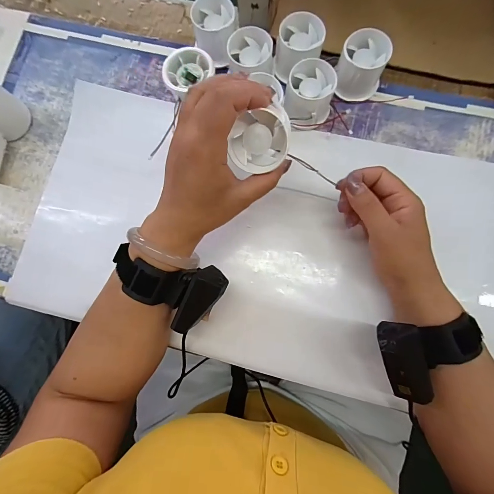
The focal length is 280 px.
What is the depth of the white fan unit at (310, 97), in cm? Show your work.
Edges: (311, 57), (311, 128)
Real size ≈ 8.3 cm
Apparent size = 128 - 57 = 71 px
Distance = focal length × real size / apparent size = 280 × 8.3 / 71 = 32.7 cm
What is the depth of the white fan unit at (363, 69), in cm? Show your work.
Edges: (376, 28), (345, 101)
Real size ≈ 9.1 cm
Apparent size = √((376 - 345)² + (101 - 28)²) = 79 px
Distance = focal length × real size / apparent size = 280 × 9.1 / 79 = 32.3 cm
